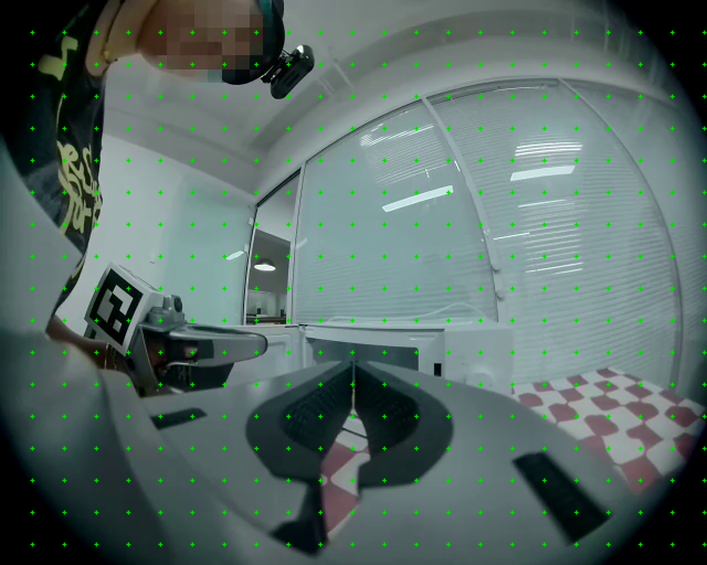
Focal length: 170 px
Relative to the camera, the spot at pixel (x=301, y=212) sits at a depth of 123 cm.
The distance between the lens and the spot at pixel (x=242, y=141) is 167 cm.
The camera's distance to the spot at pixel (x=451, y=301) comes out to 56 cm.
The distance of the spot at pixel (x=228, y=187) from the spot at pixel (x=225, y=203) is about 26 cm.
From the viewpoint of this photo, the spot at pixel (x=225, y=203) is 154 cm away.
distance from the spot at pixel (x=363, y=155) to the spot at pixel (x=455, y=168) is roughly 64 cm
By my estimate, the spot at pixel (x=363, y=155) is 99 cm from the camera.
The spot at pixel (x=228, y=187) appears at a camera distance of 158 cm.
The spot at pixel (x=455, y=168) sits 63 cm from the camera.
